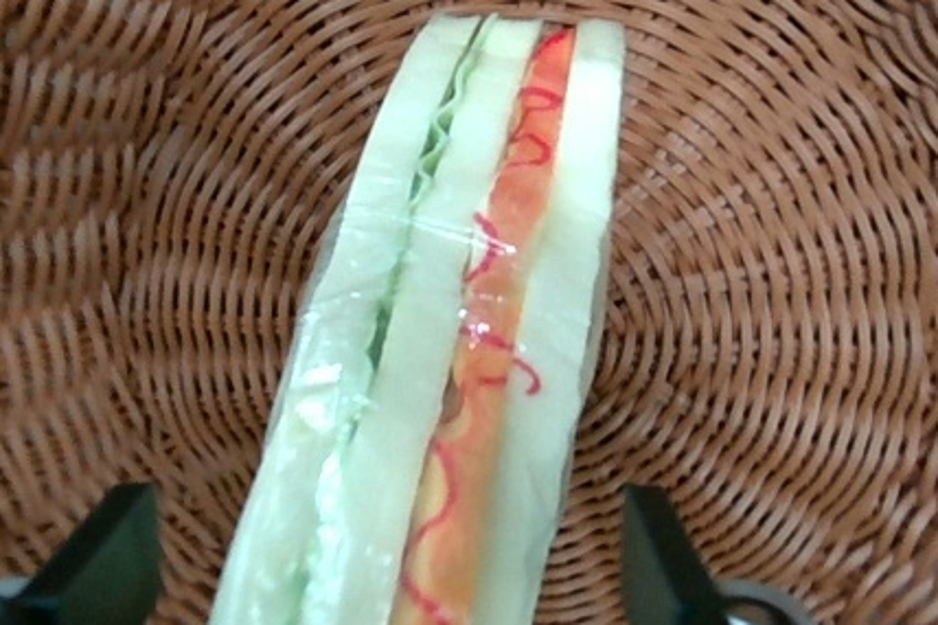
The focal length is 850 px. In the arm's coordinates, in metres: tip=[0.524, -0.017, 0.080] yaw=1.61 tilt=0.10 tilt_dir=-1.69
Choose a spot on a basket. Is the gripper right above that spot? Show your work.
Basket: pixel (849, 134)
Spot straight below the gripper: (396, 505)
Offset right in the image ≈ 0.104 m
Offset up in the image ≈ 0.068 m
Image right, in the arm's axes = (cos(yaw), sin(yaw)) = (cos(1.61), sin(1.61)) = (-0.039, 0.999)
Image up, in the arm's axes = (-sin(yaw), cos(yaw)) = (-0.999, -0.039)
Move = offset right × image right + offset up × image up = 0.104 × (-0.039, 0.999) + 0.068 × (-0.999, -0.039) = (-0.072, 0.101) m
New position = tip + move = (0.524, -0.017) + (-0.072, 0.101) = (0.452, 0.084) m
Distance to move = √((-0.072)² + 0.101²) = 0.124 m
Lined up (within 0.02 m)? 0.124 ≥ 0.02, so no
